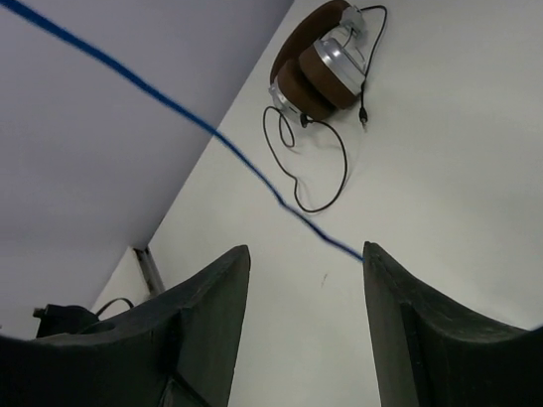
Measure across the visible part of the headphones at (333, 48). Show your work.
Real size ~ 15.0 cm
Edge pixels: (296, 115), (356, 8)
Apparent size = sqrt((356 - 296)**2 + (115 - 8)**2) = 123 px
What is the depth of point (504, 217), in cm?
27.4
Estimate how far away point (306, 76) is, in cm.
43.3
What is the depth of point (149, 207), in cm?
75.9
